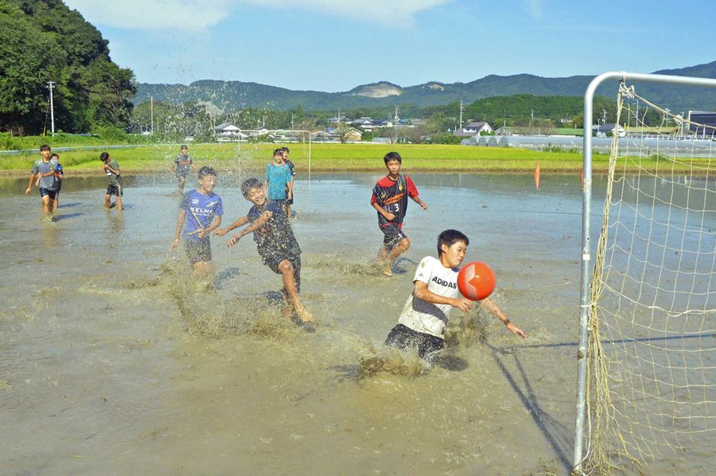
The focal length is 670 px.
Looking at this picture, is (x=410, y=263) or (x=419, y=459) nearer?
(x=419, y=459)

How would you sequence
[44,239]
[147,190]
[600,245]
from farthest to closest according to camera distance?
[147,190] > [44,239] > [600,245]

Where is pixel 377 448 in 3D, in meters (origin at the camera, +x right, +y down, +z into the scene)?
(0.14, 1.52, 4.84)

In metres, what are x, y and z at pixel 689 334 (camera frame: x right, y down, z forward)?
(3.74, 1.09, 7.55)

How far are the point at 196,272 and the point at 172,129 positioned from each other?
3575 centimetres

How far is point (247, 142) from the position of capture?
2360 inches

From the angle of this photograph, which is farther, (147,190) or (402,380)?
(147,190)

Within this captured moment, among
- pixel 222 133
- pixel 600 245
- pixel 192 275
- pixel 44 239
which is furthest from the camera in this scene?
pixel 222 133

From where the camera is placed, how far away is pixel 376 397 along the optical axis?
18.7ft

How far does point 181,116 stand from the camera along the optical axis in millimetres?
35250

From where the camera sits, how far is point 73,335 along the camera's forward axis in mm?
7391

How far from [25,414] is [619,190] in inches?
1014

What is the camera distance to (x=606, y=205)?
171 inches

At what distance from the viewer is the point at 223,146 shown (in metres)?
53.6

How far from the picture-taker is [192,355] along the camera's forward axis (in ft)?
22.3

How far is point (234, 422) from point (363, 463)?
1174 millimetres

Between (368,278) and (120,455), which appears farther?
(368,278)

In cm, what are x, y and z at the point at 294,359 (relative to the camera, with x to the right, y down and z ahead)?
(-63, 121, 666)

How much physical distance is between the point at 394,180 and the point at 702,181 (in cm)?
3199

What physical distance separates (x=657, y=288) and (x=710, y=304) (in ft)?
2.67

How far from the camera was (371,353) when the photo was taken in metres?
6.54

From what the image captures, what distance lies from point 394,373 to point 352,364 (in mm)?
631

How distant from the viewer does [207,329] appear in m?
7.46
